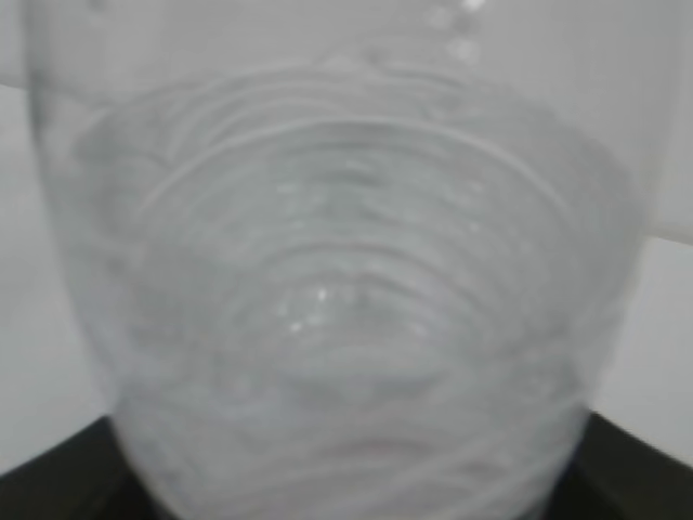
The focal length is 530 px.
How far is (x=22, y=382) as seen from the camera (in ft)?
0.904

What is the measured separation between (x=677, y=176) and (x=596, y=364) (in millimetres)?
180

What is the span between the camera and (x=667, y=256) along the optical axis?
389mm

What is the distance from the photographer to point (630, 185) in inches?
15.77

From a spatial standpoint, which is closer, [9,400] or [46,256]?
[9,400]

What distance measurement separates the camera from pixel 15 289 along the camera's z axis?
13.12 inches

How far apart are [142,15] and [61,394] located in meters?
0.314

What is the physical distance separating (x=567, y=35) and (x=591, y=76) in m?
0.033

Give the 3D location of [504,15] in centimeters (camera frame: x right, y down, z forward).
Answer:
(10.9, -15.8, 37.6)

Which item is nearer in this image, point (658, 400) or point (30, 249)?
point (658, 400)

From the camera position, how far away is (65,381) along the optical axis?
0.277 meters

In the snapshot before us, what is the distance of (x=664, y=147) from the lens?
38.5 cm

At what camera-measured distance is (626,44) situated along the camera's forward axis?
0.360 m

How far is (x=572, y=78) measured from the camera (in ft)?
1.242

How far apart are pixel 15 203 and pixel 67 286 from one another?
0.125 meters

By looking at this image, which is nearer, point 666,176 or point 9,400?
point 9,400

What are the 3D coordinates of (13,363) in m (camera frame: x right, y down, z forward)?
(-0.179, 0.066, 0.286)

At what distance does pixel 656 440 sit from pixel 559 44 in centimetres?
25.8

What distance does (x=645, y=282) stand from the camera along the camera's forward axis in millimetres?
363

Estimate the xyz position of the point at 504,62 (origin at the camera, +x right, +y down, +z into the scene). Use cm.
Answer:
(11.0, -12.7, 38.0)
